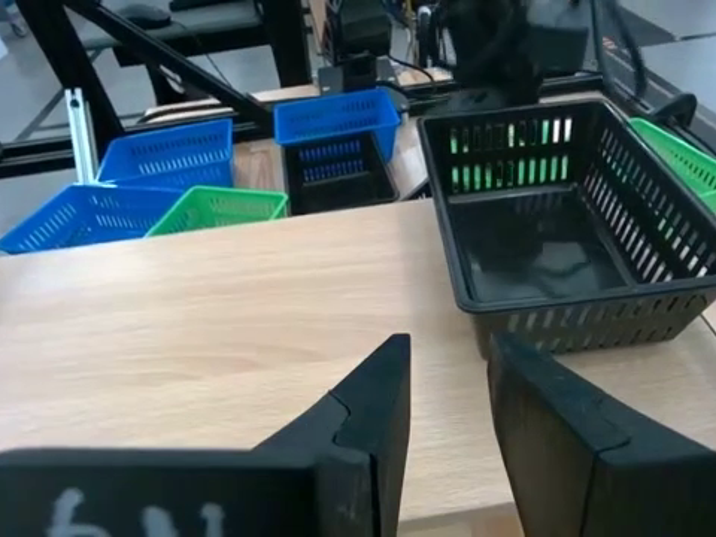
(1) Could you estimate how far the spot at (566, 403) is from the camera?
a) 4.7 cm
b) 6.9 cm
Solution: b
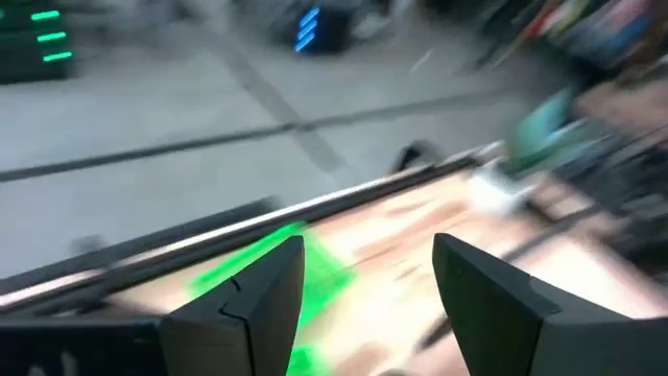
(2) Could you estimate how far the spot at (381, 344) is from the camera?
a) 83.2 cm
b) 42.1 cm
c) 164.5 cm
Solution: b
